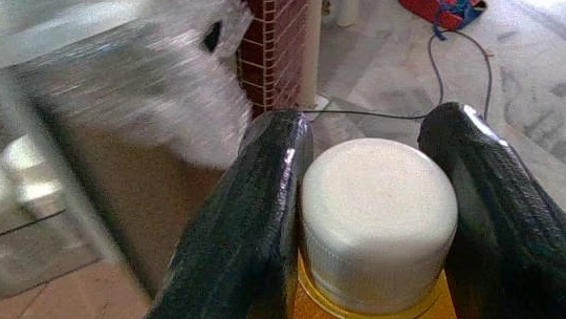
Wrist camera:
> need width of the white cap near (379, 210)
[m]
0.024 m
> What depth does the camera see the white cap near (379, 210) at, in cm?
6.8 cm
